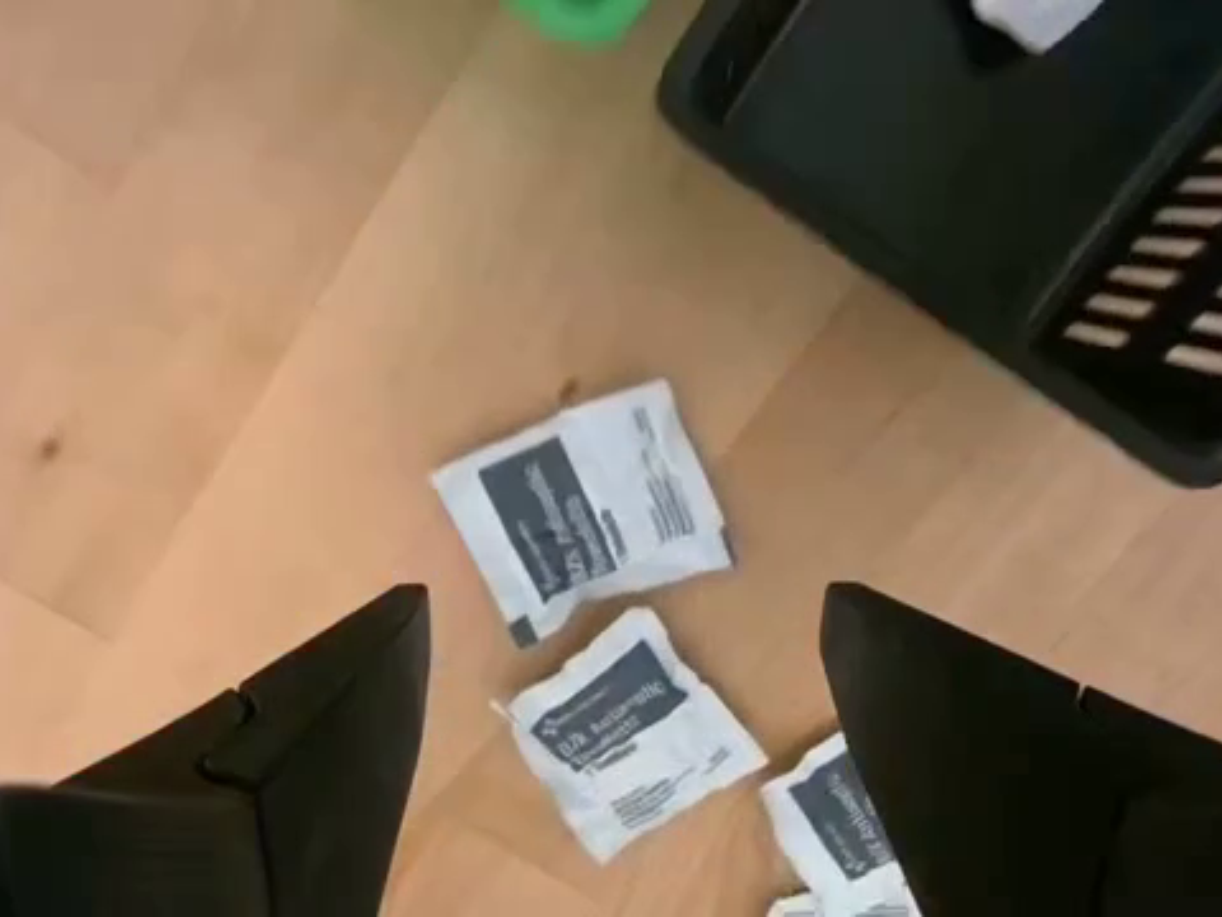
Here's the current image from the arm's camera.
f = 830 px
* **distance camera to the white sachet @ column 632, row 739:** 7.9 in
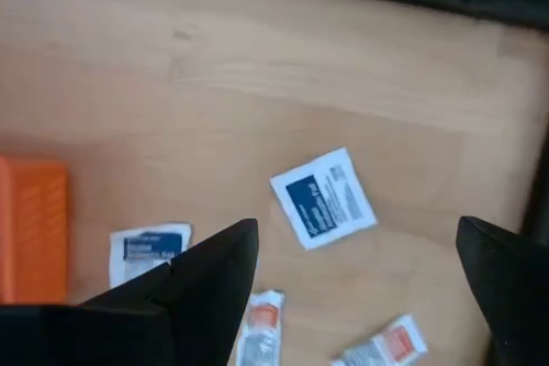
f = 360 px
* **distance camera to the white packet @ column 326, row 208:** 8.6 in
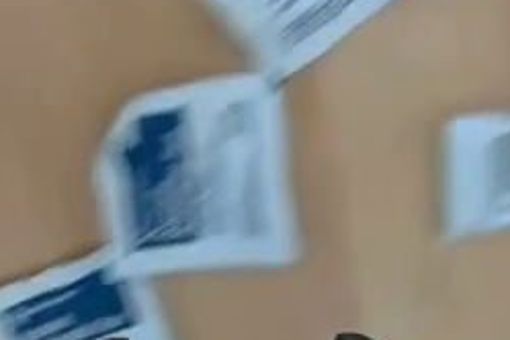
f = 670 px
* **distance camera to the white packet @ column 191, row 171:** 6.6 in
